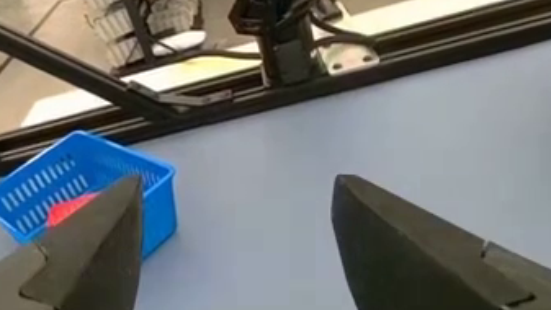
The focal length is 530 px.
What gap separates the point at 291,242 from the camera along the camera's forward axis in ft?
1.26

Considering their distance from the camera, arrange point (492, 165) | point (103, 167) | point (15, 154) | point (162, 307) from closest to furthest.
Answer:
1. point (162, 307)
2. point (492, 165)
3. point (103, 167)
4. point (15, 154)

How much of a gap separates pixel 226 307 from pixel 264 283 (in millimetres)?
29

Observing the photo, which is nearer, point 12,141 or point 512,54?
point 512,54

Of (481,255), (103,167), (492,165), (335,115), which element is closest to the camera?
(481,255)

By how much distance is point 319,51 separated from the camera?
0.56 metres

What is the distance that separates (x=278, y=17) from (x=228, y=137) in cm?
12.4

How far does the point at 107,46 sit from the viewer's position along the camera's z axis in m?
2.65

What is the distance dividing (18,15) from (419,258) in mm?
3791

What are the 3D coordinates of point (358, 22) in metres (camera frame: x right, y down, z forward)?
(0.097, -0.160, 0.643)

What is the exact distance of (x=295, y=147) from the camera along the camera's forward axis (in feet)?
1.56

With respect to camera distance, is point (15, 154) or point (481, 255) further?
point (15, 154)

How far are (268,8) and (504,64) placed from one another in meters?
0.22

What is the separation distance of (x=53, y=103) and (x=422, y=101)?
47.2 centimetres

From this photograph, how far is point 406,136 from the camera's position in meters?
0.46

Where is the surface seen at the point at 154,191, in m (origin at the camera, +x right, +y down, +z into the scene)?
(-0.087, 0.026, 0.374)

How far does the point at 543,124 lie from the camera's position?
1.413 feet

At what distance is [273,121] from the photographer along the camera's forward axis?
52.0cm

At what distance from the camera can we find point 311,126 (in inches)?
19.58

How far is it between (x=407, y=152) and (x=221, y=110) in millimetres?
190

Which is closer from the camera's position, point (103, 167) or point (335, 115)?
point (103, 167)

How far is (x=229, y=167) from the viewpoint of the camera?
47.3 centimetres

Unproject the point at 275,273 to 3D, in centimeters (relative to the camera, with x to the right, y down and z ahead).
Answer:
(-0.2, 7.8, 36.3)
